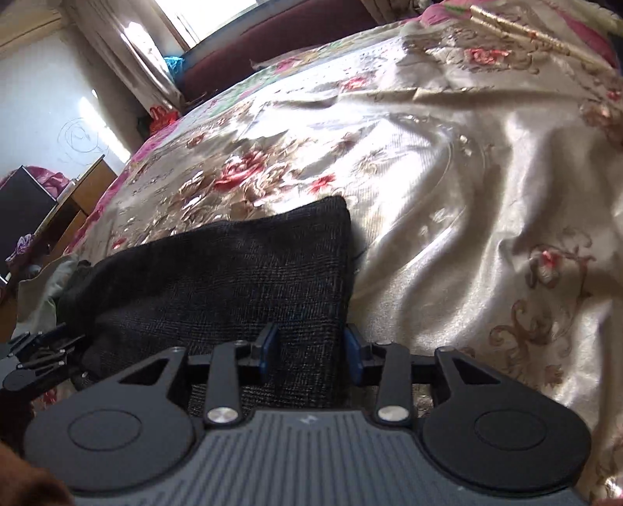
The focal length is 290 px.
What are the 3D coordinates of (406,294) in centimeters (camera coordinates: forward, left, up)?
(15.8, -5.6, -1.8)

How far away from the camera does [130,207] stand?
54.4cm

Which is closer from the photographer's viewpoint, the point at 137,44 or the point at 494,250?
the point at 494,250

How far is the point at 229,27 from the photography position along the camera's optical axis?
162.1 cm

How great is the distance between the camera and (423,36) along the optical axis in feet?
1.503

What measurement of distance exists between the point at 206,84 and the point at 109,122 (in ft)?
2.991

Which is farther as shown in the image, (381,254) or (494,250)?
(381,254)

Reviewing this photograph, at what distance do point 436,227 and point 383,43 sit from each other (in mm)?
642

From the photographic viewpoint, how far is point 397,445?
0.046 metres

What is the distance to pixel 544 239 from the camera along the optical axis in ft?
0.431

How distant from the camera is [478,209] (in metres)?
0.169

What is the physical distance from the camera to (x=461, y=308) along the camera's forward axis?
137mm

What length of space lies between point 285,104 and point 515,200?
19.08 inches

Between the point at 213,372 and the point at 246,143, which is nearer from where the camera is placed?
the point at 213,372

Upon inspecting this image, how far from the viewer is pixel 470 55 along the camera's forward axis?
33.8 centimetres

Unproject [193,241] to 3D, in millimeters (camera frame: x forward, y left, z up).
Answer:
(219, 92, 18)

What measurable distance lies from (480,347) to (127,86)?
2.789 m

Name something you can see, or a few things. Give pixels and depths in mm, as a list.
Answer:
- bedspread (467,175): 191 mm
- pants (233,281): 185 mm
